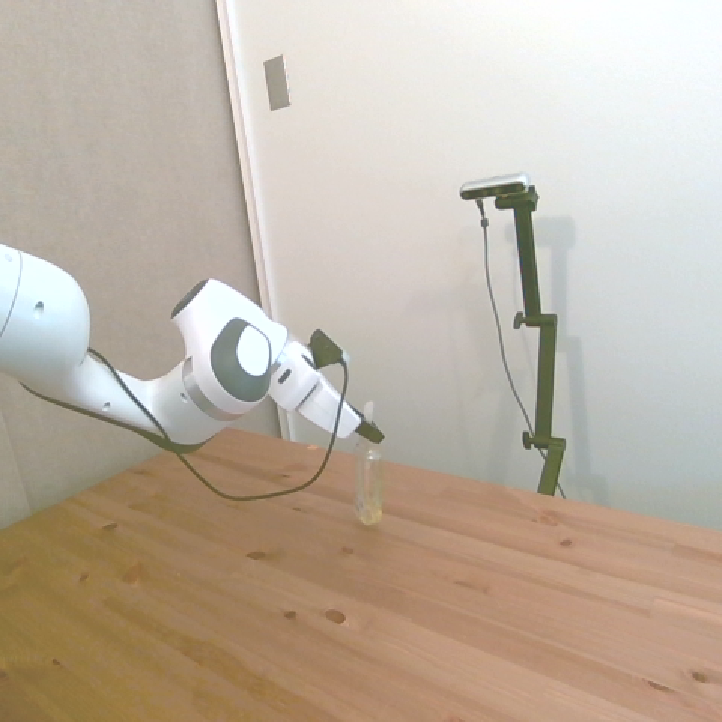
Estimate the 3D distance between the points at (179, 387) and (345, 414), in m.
0.207
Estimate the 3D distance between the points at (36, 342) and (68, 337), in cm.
2.6
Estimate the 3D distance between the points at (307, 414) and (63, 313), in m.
0.326
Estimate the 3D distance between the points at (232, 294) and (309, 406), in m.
0.171
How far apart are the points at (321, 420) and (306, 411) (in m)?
0.022
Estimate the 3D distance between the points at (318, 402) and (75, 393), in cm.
28.3
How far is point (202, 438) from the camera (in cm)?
71.0
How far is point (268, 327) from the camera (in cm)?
76.5
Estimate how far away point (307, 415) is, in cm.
73.9
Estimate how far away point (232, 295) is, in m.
0.743
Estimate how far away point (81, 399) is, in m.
0.614
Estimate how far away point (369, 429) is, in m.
0.858
